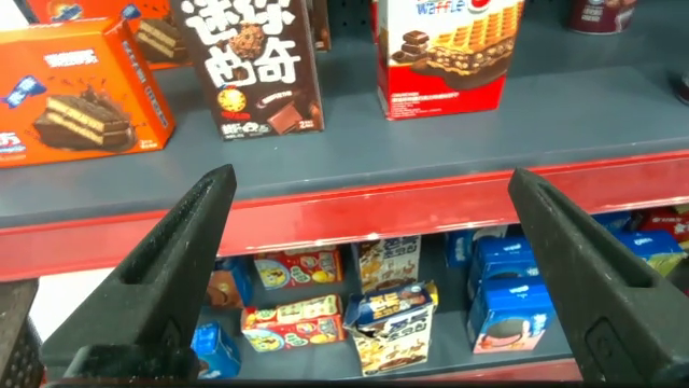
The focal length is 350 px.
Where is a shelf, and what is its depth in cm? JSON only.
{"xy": [355, 151], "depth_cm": 28.4}
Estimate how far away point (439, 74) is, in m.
0.28
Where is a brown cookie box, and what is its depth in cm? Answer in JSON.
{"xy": [253, 65], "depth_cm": 26.3}
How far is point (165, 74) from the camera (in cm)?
42.8
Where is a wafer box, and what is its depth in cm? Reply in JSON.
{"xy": [447, 54], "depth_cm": 27.2}
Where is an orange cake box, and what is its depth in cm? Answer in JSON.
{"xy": [80, 92], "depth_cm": 26.8}
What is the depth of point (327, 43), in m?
0.43
